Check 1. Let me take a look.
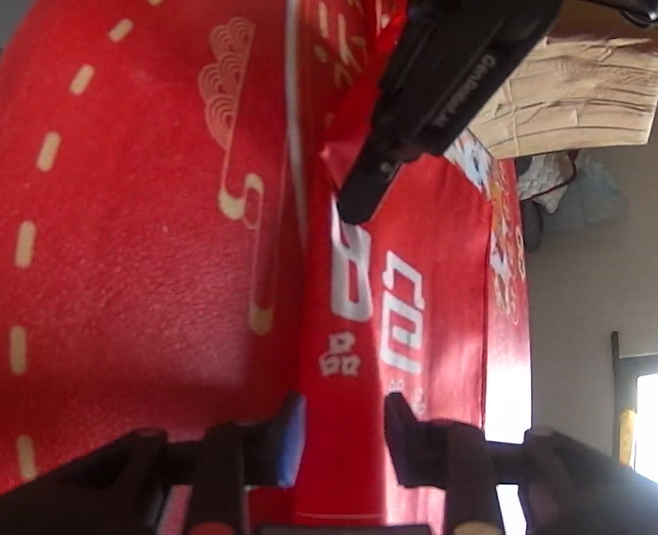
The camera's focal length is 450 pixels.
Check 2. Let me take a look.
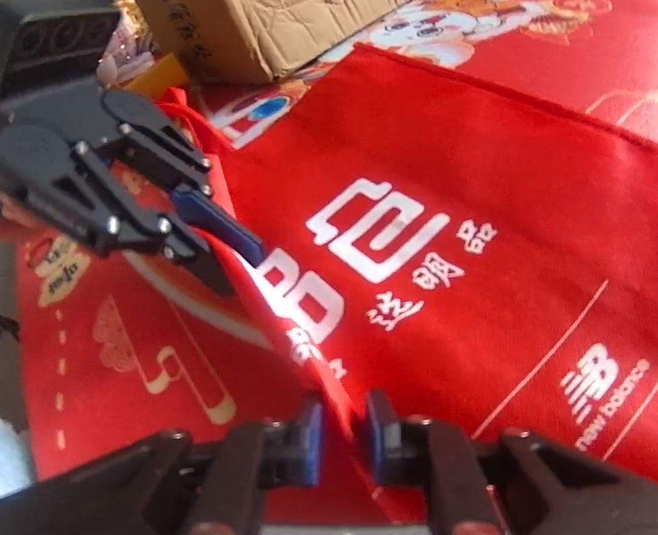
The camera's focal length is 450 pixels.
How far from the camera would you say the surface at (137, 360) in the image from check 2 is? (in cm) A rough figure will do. 22
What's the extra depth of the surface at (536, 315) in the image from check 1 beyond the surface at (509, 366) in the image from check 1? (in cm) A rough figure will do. 84
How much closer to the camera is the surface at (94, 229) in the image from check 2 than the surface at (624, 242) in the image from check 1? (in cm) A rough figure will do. 105
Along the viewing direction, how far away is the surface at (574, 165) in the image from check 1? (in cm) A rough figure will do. 112
